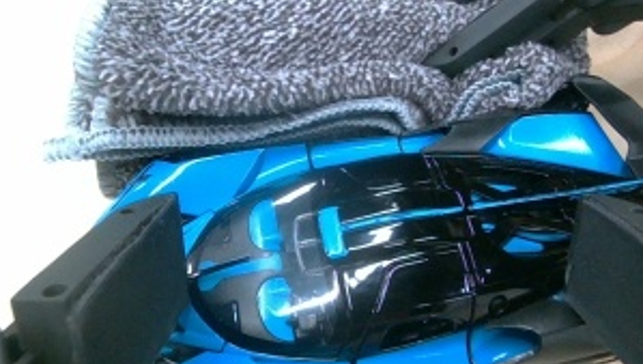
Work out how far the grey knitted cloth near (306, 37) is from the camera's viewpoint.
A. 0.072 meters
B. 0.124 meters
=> B
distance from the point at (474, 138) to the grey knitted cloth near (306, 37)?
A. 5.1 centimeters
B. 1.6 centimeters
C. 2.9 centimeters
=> A
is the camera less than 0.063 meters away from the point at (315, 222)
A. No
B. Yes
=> A
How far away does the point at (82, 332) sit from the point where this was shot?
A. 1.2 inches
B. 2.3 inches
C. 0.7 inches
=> B
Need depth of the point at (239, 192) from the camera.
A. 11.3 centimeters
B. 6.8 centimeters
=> A
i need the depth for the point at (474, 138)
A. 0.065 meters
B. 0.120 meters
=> B
